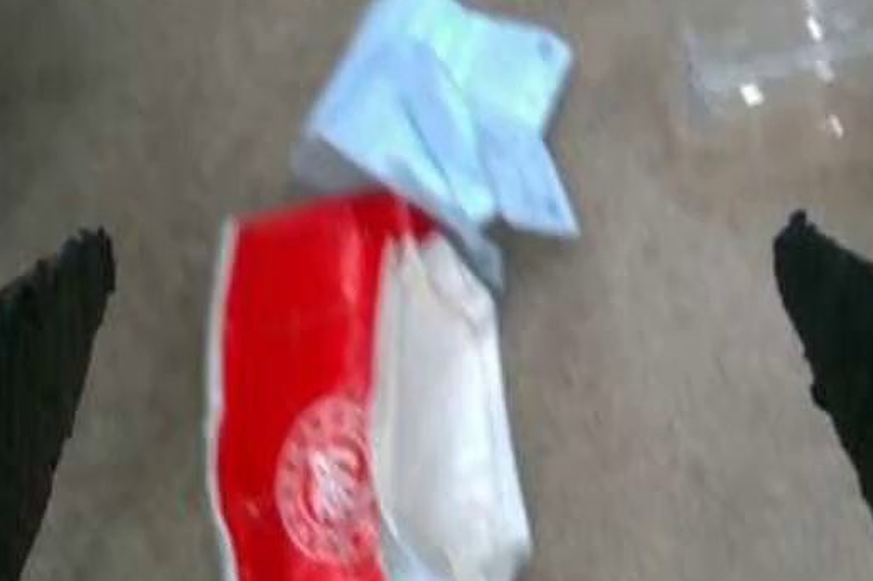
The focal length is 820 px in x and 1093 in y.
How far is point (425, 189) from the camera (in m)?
0.265
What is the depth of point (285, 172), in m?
0.335
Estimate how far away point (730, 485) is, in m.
0.260
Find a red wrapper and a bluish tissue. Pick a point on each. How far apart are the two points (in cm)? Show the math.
Red wrapper: pixel (349, 499), depth: about 25.6 cm
Bluish tissue: pixel (450, 101), depth: about 28.2 cm
Offset across the image: about 10.3 cm
Depth offset = 28.2 - 25.6 = 2.6 cm
Distance = sqrt(offset across the image^2 + depth offset^2) = sqrt(10.3^2 + 2.6^2) = 10.6 cm
